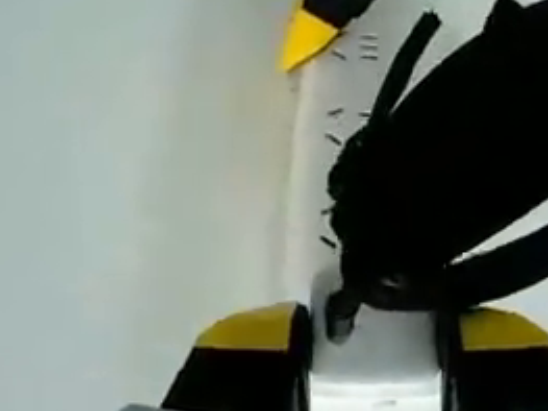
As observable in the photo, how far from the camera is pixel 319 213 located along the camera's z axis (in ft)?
0.633

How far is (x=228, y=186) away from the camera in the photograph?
0.653 ft

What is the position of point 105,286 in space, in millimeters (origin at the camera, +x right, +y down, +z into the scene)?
(-72, 36, 177)

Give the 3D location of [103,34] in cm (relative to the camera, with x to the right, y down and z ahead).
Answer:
(-9.3, -8.2, 20.5)

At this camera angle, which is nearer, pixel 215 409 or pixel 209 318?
pixel 215 409

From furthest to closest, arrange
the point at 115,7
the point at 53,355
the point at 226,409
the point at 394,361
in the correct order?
the point at 115,7 > the point at 53,355 > the point at 394,361 > the point at 226,409

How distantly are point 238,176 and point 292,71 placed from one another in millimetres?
64

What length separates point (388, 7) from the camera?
22.7cm

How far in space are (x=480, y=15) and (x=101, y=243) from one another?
280 millimetres

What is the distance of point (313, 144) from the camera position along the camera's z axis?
0.665ft

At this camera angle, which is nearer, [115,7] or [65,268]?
[65,268]

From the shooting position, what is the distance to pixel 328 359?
11.3 centimetres

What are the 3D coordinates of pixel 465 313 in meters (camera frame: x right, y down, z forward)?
(0.046, 0.029, 0.101)

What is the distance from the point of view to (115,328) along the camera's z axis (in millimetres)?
173

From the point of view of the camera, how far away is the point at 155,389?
0.169m

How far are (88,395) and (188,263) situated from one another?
7.5 cm

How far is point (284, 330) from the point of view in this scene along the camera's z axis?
0.340 ft

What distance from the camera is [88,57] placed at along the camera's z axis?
201mm

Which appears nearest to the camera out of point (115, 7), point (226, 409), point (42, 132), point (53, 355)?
point (226, 409)

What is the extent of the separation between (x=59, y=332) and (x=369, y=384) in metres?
0.130

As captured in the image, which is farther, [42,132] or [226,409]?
[42,132]

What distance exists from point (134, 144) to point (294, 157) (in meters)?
0.076
